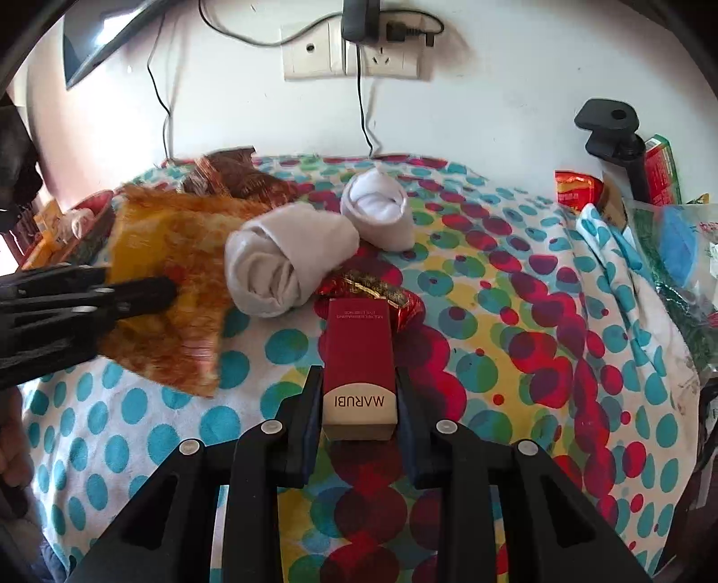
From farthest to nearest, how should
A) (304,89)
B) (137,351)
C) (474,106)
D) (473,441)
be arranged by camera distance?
(304,89), (474,106), (137,351), (473,441)

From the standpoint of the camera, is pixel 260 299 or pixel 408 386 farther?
pixel 260 299

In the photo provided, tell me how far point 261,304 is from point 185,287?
0.051 metres

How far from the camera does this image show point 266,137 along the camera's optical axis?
34.2cm

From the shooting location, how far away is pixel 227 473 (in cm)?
6.4

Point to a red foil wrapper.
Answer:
[382,292]

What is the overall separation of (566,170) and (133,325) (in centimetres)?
45.4

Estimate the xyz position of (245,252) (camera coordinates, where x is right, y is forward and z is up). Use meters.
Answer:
(-0.057, 0.129, 0.027)

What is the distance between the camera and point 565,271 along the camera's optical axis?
0.564 ft

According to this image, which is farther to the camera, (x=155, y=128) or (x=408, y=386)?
(x=155, y=128)

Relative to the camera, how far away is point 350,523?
0.298 ft

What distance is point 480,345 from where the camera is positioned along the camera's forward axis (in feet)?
0.487

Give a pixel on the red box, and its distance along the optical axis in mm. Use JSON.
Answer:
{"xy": [359, 363], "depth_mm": 109}

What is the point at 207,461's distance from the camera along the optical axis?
0.064 meters

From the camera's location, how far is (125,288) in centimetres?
10.2

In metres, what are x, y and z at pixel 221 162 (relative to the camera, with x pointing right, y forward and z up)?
(-0.120, 0.198, 0.126)

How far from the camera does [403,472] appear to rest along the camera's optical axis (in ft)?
0.347

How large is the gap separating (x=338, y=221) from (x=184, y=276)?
0.098m

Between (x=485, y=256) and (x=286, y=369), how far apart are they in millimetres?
168
